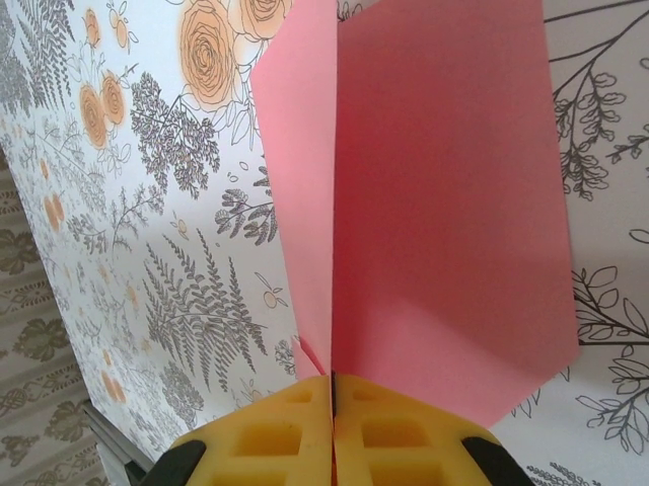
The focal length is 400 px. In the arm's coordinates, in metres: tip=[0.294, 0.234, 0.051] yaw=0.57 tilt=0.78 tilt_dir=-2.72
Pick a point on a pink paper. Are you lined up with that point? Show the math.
Pink paper: pixel (453, 308)
Going straight down, the gripper lands at: (418, 331)
Offset right in the image ≈ 0.010 m
Offset up in the image ≈ 0.012 m
Image right, in the arm's axes = (cos(yaw), sin(yaw)) = (cos(0.57), sin(0.57)) = (0.842, 0.540)
Image up, in the arm's axes = (-sin(yaw), cos(yaw)) = (-0.540, 0.842)
Move = offset right × image right + offset up × image up = 0.010 × (0.842, 0.540) + 0.012 × (-0.540, 0.842) = (0.002, 0.016) m
Goal = tip + move = (0.294, 0.234) + (0.002, 0.016) = (0.296, 0.250) m
Distance to move = √(0.002² + 0.016²) = 0.016 m
Lined up (within 0.02 m)? 0.016 < 0.02, so yes
